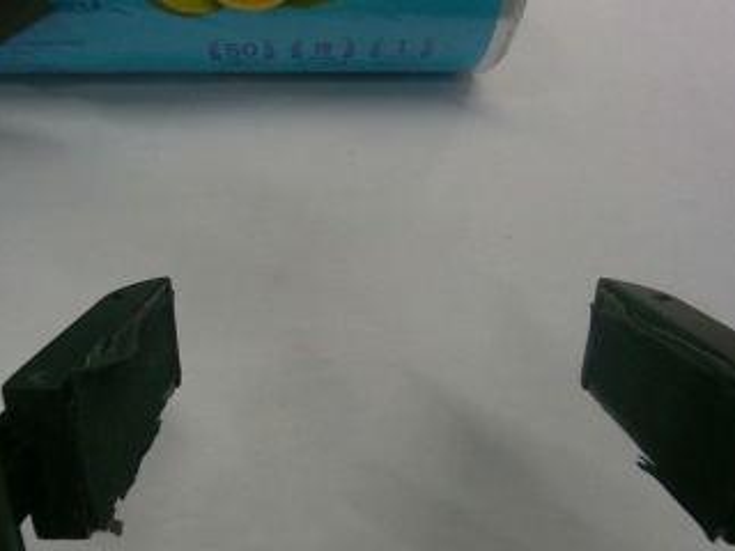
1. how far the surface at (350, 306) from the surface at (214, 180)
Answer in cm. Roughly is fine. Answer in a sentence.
Measured in 3D, the distance from the surface at (350, 306) to the surface at (214, 180) is 6 centimetres.
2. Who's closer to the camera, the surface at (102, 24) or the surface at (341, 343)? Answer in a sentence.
Depth-wise, of the surface at (102, 24) and the surface at (341, 343), the nearer is the surface at (341, 343).
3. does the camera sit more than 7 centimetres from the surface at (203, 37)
yes
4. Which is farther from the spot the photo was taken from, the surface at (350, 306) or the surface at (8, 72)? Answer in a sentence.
Of the surface at (350, 306) and the surface at (8, 72), the one with the larger depth is the surface at (8, 72).
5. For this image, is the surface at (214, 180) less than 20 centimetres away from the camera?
yes
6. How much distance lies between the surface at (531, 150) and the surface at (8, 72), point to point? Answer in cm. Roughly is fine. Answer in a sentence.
A straight line from the surface at (531, 150) to the surface at (8, 72) would be 19 centimetres long.
